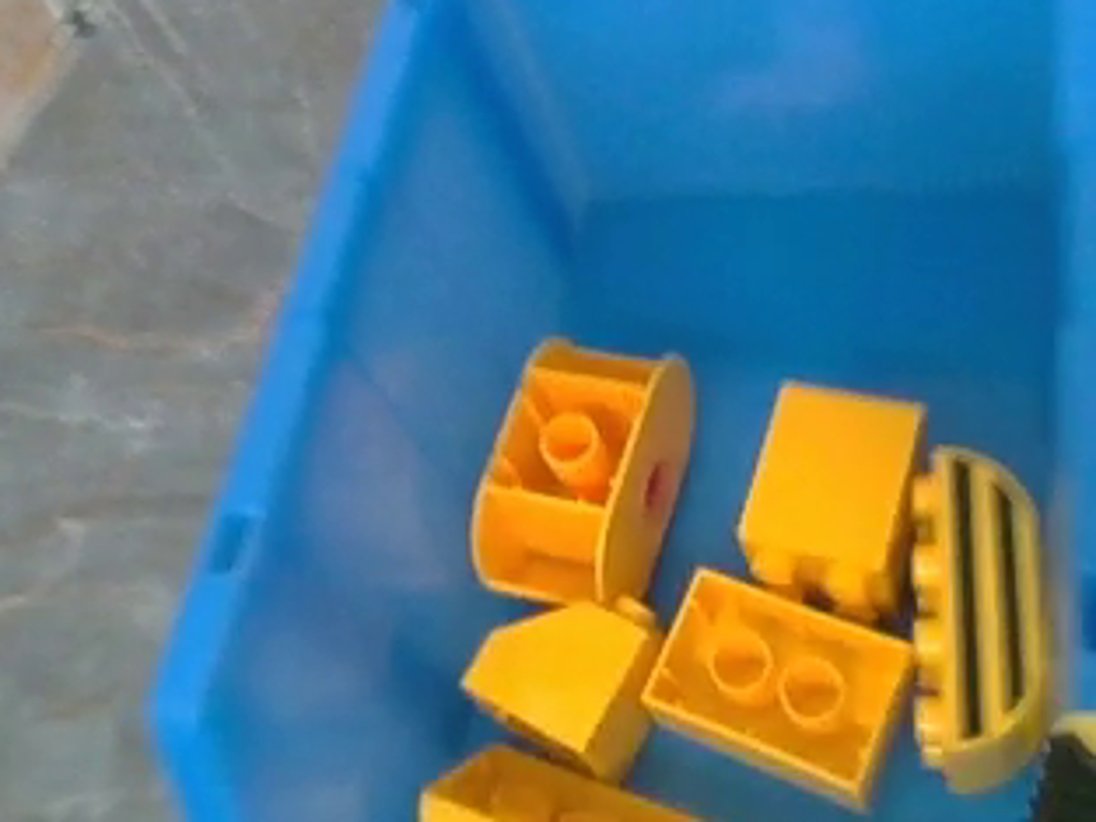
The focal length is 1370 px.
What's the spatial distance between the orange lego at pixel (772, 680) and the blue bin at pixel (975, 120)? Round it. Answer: About 15 centimetres.
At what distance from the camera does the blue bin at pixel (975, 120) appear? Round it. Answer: About 34 centimetres.
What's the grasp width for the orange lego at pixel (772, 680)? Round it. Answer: About 3 centimetres.
